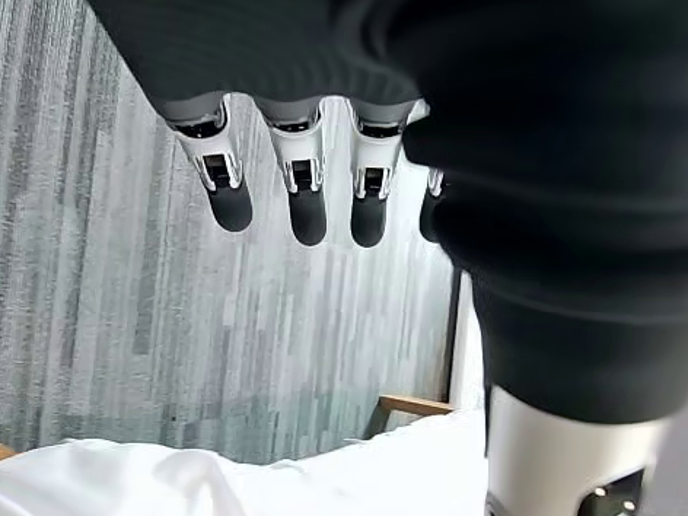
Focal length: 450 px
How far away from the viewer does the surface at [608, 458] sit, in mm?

70

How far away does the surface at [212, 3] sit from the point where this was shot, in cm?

7.6

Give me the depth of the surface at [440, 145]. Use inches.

2.6

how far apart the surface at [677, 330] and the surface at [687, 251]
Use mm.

12

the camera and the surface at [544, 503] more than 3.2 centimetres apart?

yes

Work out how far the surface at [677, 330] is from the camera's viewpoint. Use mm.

61

